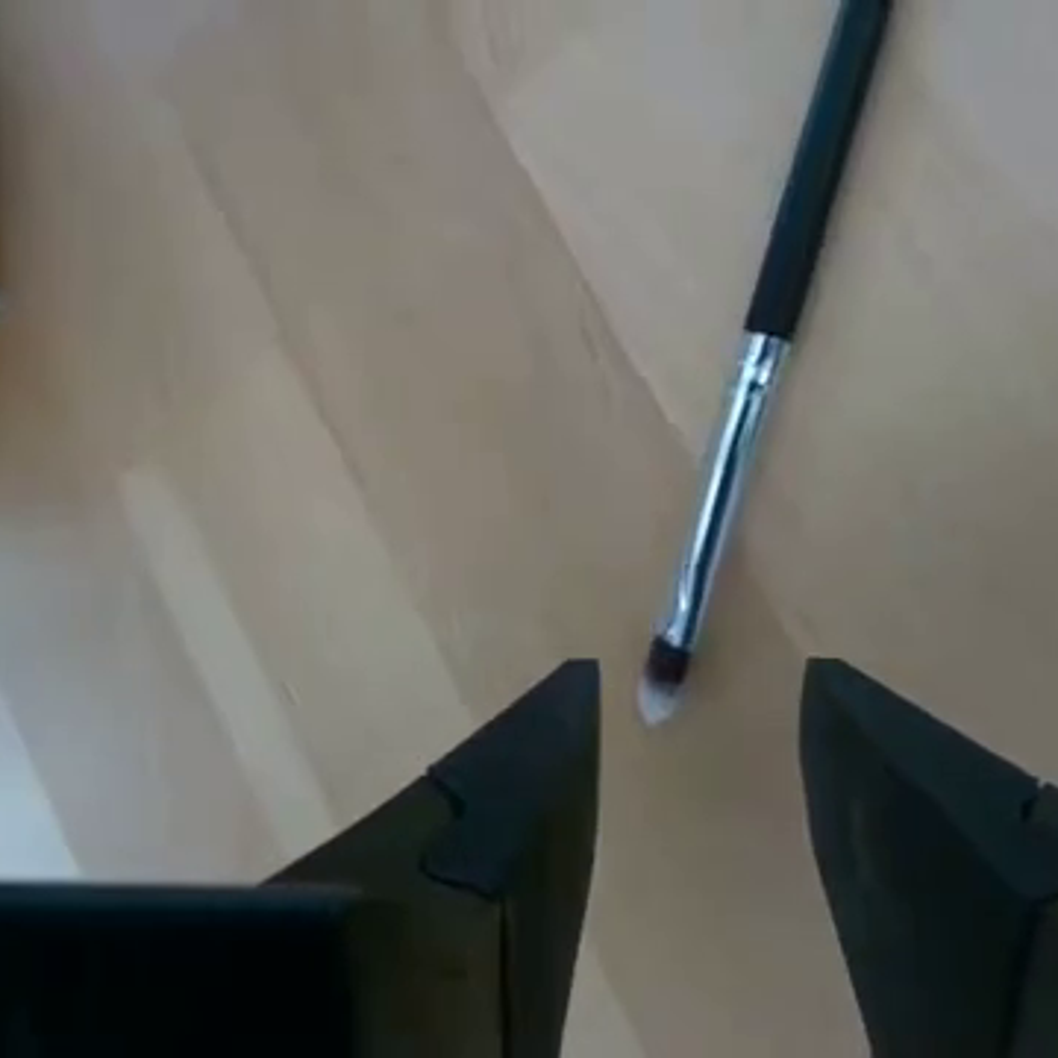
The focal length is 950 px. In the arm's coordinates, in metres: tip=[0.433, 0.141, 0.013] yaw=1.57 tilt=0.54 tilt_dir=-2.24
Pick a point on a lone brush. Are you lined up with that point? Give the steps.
Lone brush: at (762, 333)
Going straight down, the gripper lands at: (763, 674)
Error right in the image: about 0.000 m
Error up in the image: about 0.045 m
Image right, in the arm's axes = (cos(yaw), sin(yaw)) = (cos(1.57), sin(1.57)) = (0.001, 1.000)
Image up, in the arm's axes = (-sin(yaw), cos(yaw)) = (-1.000, 0.001)
Move = error right * image right + error up * image up = 0.000 * (0.001, 1.000) + 0.045 * (-1.000, 0.001) = (-0.045, 0.000) m
New position = tip + move = (0.433, 0.141) + (-0.045, 0.000) = (0.388, 0.141) m
Distance to move = sqrt((-0.045)^2 + 0.000^2) = 0.045 m
Lined up (within 0.02 m)? 0.045 >= 0.02, so no
